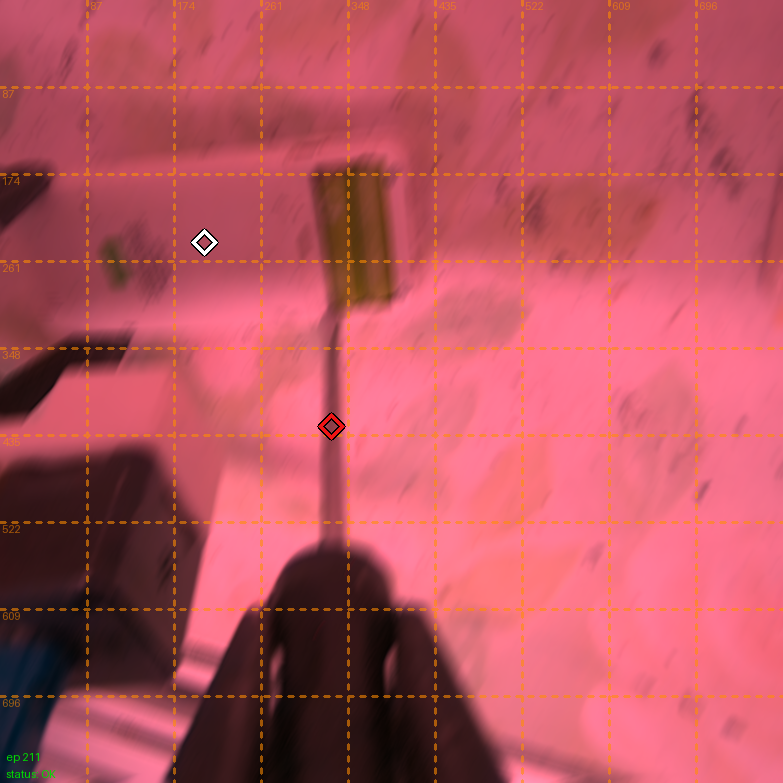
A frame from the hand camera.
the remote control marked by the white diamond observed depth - 186 mm
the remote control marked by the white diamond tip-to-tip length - 136 mm
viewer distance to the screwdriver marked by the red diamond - 143 mm
